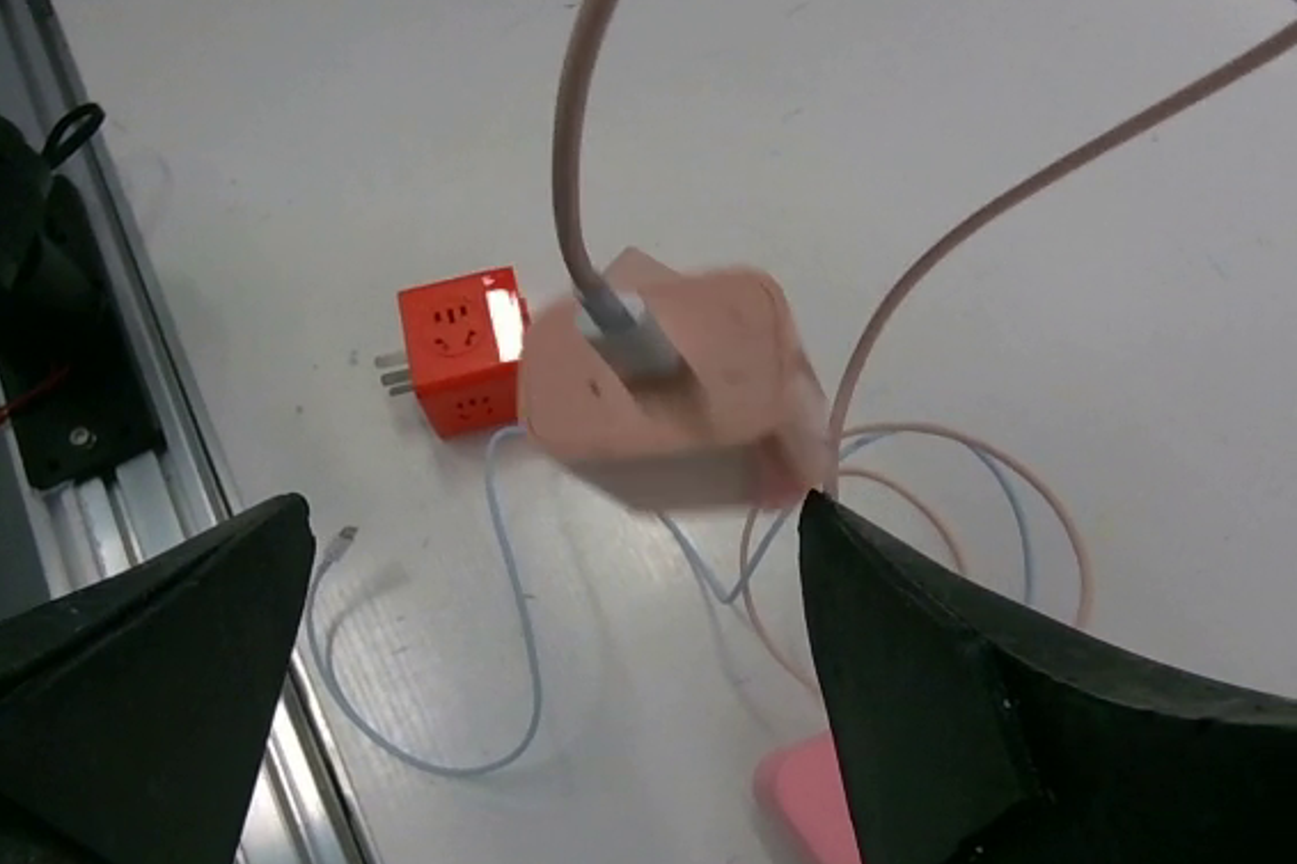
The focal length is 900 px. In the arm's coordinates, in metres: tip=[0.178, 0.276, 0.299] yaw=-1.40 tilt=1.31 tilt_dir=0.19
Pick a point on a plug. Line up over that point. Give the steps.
Plug: pixel (464, 321)
Spot straight below the gripper: (620, 708)
Gap right in the image ≈ -0.070 m
Gap up in the image ≈ 0.169 m
Image right, in the arm's axes = (cos(yaw), sin(yaw)) = (cos(-1.40), sin(-1.40)) = (0.170, -0.985)
Image up, in the arm's axes = (-sin(yaw), cos(yaw)) = (0.985, 0.170)
Move = gap right · image right + gap up · image up = -0.070 · (0.170, -0.985) + 0.169 · (0.985, 0.170) = (0.155, 0.098) m
New position = tip + move = (0.178, 0.276) + (0.155, 0.098) = (0.333, 0.374) m
Length of the move = √(0.155² + 0.098²) = 0.183 m
Lined up to begin with (within 0.02 m)? 0.183 ≥ 0.02, so no
